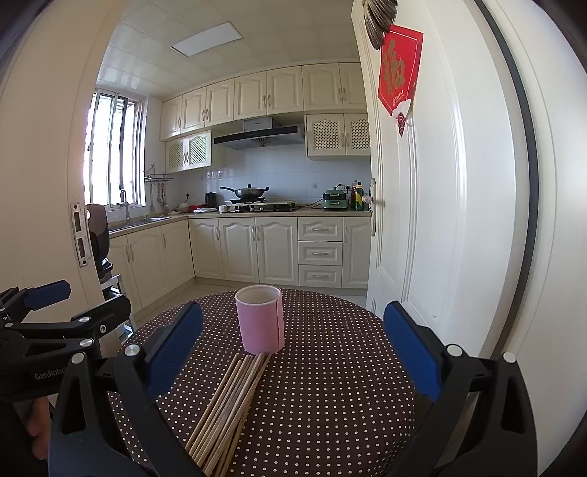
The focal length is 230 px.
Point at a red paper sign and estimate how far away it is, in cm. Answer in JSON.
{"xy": [394, 88], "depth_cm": 53.6}
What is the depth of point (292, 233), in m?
2.04
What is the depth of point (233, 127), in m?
2.25
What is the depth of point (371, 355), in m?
0.35
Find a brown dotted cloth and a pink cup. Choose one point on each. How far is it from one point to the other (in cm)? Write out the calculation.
Brown dotted cloth: pixel (333, 406), depth ≈ 24.8 cm
Pink cup: pixel (259, 307), depth ≈ 34.3 cm
Offset in the image plane ≈ 16.5 cm
Depth offset = 34.3 − 24.8 = 9.5 cm
Total distance = √(offset in the image plane² + depth offset²) = √(16.5² + 9.5²) = 19.0 cm
